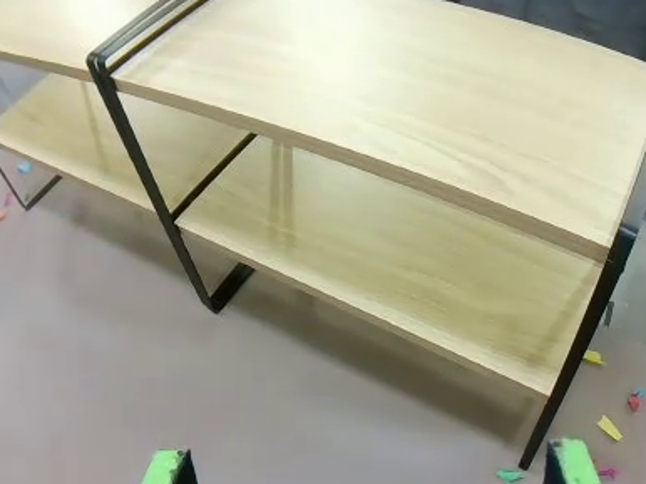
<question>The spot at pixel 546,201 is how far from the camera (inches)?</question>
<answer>Approximately 12.0 in</answer>
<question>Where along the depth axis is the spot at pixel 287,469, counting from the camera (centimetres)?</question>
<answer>Approximately 53.6 cm</answer>
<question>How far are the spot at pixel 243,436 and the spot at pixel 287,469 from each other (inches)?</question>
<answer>Approximately 2.2 in</answer>
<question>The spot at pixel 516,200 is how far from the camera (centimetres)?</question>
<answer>Approximately 30.8 cm</answer>
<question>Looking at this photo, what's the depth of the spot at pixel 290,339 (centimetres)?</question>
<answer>Approximately 62.1 cm</answer>
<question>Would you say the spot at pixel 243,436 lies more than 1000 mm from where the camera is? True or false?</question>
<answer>False</answer>
